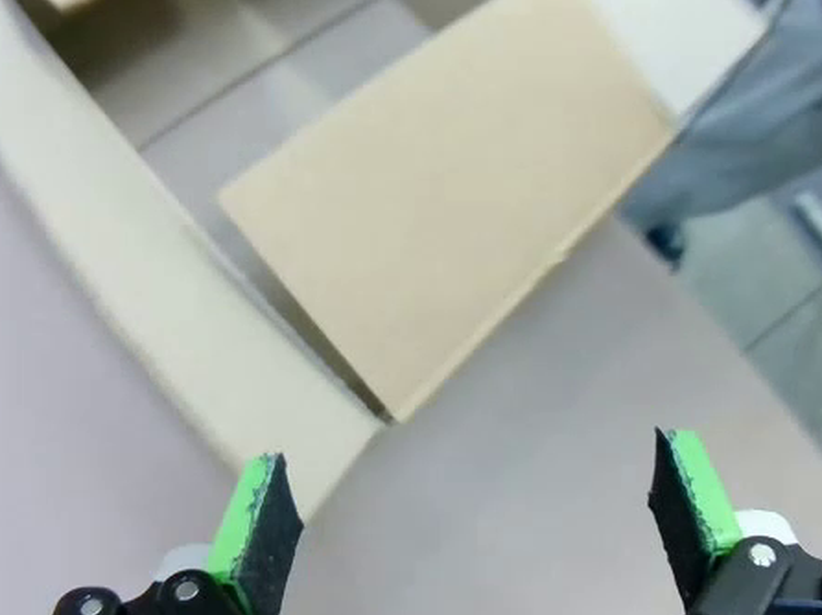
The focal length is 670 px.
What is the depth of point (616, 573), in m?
0.404
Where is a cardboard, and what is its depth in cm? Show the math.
Location: (421, 207)
Opposite edges: (384, 75), (541, 277)
Apparent size = √((541 - 384)² + (277 - 75)²) = 256 px
Physical size ≈ 12.1 cm
Distance from the camera = focal length · physical size / apparent size = 670 · 12.1 / 256 = 31.7 cm
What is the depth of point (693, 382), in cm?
46.3
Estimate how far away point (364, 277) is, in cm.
28.0
